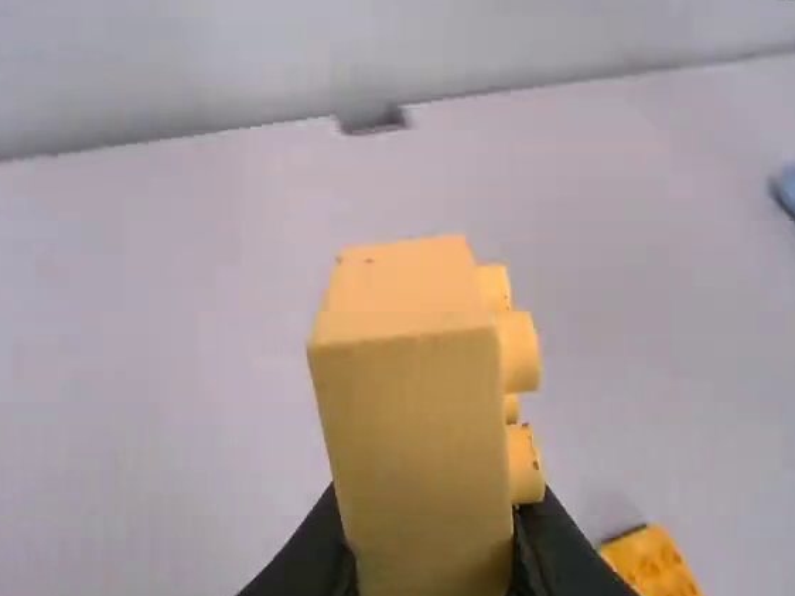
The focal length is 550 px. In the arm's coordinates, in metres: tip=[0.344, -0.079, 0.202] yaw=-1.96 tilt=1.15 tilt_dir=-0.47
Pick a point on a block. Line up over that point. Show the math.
Block: at (412, 354)
Spot straight below the gripper: (435, 472)
Offset right in the picture ≈ -0.011 m
Offset up in the picture ≈ -0.005 m (measured parallel to the ground, though from here the point appears above the landing spot)
Picture right, in the arm's axes = (cos(yaw), sin(yaw)) = (cos(-1.96), sin(-1.96)) = (-0.379, -0.925)
Picture up, in the arm's axes = (-sin(yaw), cos(yaw)) = (0.925, -0.379)
Move = offset right × picture right + offset up × picture up = -0.011 × (-0.379, -0.925) + (-0.005) × (0.925, -0.379) = (0.000, 0.012) m
Target = tip + move = (0.344, -0.079) + (0.000, 0.012) = (0.344, -0.067) m
Length of the move = √(0.000² + 0.012²) = 0.012 m
Lined up already (within 0.02 m)? 0.012 < 0.02, so yes
